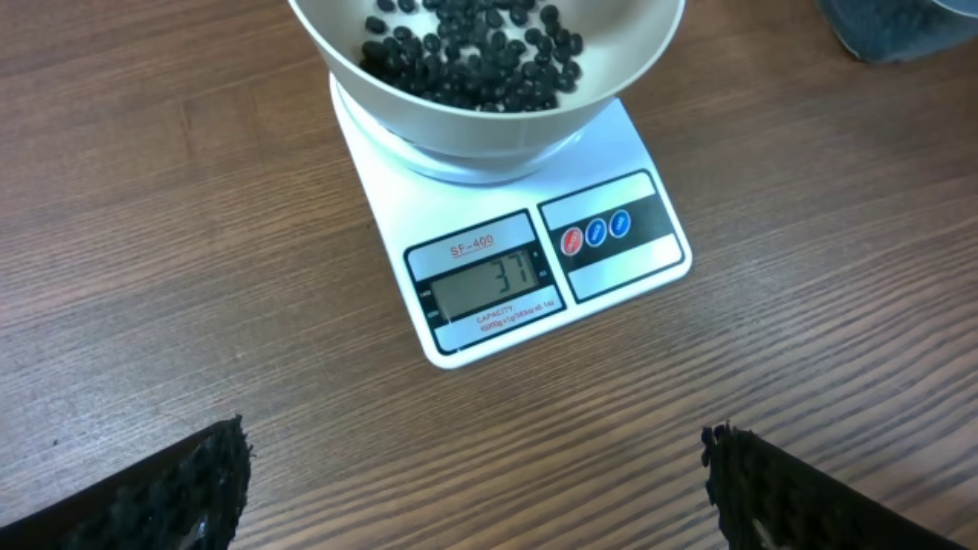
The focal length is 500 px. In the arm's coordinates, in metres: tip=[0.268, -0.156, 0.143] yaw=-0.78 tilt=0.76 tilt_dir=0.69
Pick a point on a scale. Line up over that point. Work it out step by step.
Scale: pixel (613, 153)
Going straight down, the gripper lands at: (457, 439)
Error right in the image: about 0.080 m
Error up in the image: about 0.149 m
Image right, in the arm's axes = (cos(yaw), sin(yaw)) = (cos(-0.78), sin(-0.78)) = (0.711, -0.703)
Image up, in the arm's axes = (-sin(yaw), cos(yaw)) = (0.703, 0.711)
Move = error right * image right + error up * image up = 0.080 * (0.711, -0.703) + 0.149 * (0.703, 0.711) = (0.162, 0.050) m
New position = tip + move = (0.268, -0.156) + (0.162, 0.050) = (0.430, -0.106) m
Distance to move = sqrt(0.162^2 + 0.050^2) = 0.170 m
Lined up before moving (within 0.02 m)? 0.170 >= 0.02, so no
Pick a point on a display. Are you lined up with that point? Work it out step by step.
Display: pixel (488, 283)
Going straight down, the gripper lands at: (457, 439)
Error right in the image: about 0.012 m
Error up in the image: about 0.074 m
Image right, in the arm's axes = (cos(yaw), sin(yaw)) = (cos(-0.78), sin(-0.78)) = (0.711, -0.703)
Image up, in the arm's axes = (-sin(yaw), cos(yaw)) = (0.703, 0.711)
Move = error right * image right + error up * image up = 0.012 * (0.711, -0.703) + 0.074 * (0.703, 0.711) = (0.061, 0.044) m
New position = tip + move = (0.268, -0.156) + (0.061, 0.044) = (0.329, -0.112) m
Distance to move = sqrt(0.061^2 + 0.044^2) = 0.075 m
Lined up (within 0.02 m)? 0.075 >= 0.02, so no
